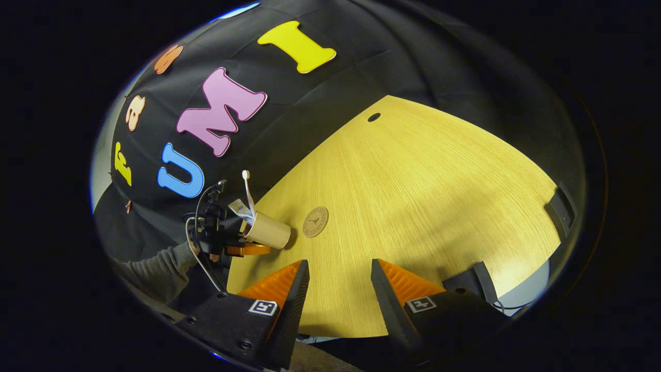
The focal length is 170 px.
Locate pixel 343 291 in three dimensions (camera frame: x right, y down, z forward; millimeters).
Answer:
(19, 193, 233)

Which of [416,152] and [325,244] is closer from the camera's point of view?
[416,152]

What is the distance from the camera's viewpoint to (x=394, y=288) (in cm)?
8.9

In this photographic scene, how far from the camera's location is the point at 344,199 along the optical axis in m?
0.383

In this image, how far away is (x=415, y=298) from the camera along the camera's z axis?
7.2 centimetres

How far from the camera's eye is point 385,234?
0.252 m

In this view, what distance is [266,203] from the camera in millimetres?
788

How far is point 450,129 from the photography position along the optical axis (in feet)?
0.838

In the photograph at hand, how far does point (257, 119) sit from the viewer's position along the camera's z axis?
565 mm

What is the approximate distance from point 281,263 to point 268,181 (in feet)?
1.767

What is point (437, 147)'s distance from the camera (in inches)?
10.43

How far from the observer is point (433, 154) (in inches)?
10.43

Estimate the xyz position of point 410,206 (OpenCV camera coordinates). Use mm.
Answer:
(128, 29, 246)

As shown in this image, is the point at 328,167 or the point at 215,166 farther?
the point at 215,166

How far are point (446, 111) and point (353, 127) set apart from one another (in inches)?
15.10

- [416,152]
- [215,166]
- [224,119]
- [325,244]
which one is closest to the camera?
[416,152]

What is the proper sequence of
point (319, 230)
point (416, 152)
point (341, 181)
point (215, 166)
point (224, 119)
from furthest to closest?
1. point (215, 166)
2. point (224, 119)
3. point (341, 181)
4. point (319, 230)
5. point (416, 152)

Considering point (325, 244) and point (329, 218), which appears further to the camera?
point (329, 218)

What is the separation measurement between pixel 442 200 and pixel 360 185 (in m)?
0.195

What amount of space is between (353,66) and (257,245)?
0.768 m

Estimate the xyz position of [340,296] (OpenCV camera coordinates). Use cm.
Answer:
(1.4, 20.5, 22.9)

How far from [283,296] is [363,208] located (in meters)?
0.259

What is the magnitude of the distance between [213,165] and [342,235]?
725 millimetres
